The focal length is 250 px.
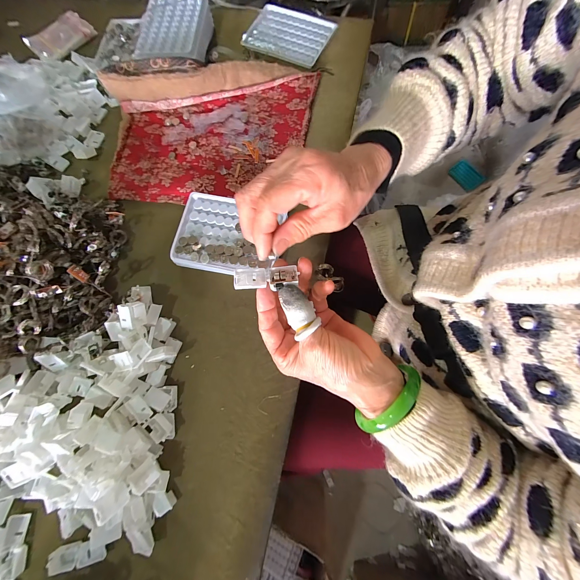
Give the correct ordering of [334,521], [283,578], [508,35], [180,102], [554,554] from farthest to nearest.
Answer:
[334,521] > [283,578] > [180,102] > [508,35] > [554,554]

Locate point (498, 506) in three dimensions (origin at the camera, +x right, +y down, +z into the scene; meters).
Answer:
(0.170, 0.177, 0.202)

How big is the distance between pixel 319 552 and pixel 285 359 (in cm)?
65.7

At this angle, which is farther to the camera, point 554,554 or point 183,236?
point 183,236

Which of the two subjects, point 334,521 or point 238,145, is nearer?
point 238,145

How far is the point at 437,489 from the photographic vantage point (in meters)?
0.21

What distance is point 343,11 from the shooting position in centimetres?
81.9

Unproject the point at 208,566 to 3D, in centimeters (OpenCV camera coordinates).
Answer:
(-8.2, 27.9, 24.9)

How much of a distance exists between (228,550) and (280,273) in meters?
0.28

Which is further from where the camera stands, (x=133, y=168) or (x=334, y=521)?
(x=334, y=521)

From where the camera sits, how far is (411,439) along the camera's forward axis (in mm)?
210

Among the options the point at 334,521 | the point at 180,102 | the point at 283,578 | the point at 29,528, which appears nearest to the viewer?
the point at 29,528

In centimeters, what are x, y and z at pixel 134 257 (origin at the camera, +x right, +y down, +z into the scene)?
(-21.0, -4.4, 33.3)

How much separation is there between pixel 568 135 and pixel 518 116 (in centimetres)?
13.5

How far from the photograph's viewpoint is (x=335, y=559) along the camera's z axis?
800mm

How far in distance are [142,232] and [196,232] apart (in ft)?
0.31

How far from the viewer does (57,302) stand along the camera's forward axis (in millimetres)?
285

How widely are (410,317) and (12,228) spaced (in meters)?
0.48

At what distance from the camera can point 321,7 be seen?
809mm

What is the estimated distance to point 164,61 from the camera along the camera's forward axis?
328 mm

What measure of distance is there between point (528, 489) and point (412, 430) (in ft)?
0.35

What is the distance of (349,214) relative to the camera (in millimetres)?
200

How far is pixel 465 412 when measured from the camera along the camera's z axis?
9.16 inches
